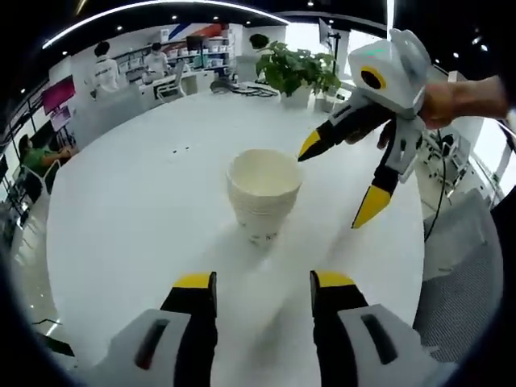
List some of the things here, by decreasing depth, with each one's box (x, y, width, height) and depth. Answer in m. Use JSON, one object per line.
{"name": "white chair", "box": [156, 60, 30, 43], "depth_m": 2.000}
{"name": "green potted plant", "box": [256, 41, 84, 67], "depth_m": 0.574}
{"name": "white paper cup", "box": [227, 149, 75, 98], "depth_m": 0.154}

